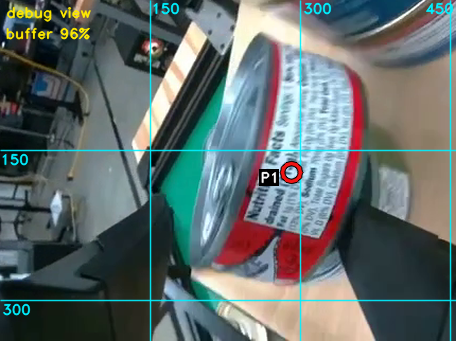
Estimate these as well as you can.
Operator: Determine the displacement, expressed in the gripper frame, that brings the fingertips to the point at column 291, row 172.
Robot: right: 0.3 in; up: 0.8 in; back: 0.5 in
